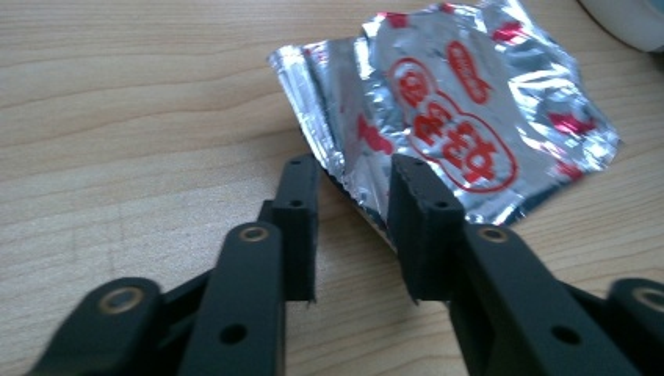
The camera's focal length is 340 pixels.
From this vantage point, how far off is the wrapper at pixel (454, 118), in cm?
~12.7 cm
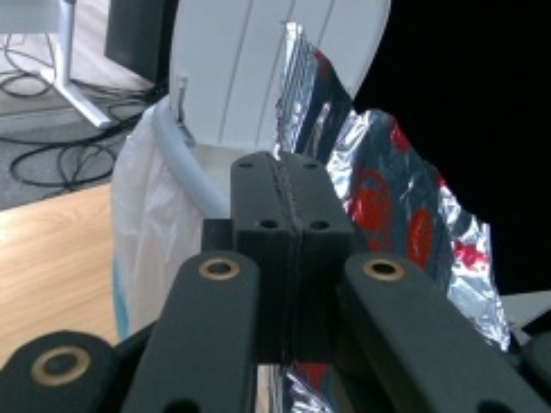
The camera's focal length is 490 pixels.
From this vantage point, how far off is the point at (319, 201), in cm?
~10.0 cm
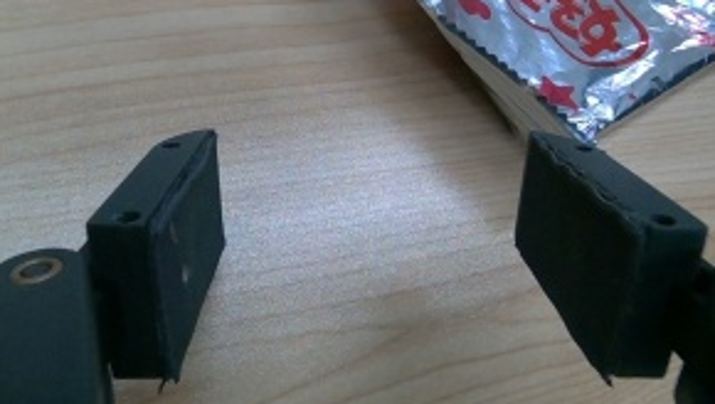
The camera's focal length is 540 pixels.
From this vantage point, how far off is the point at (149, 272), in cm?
~6.9 cm
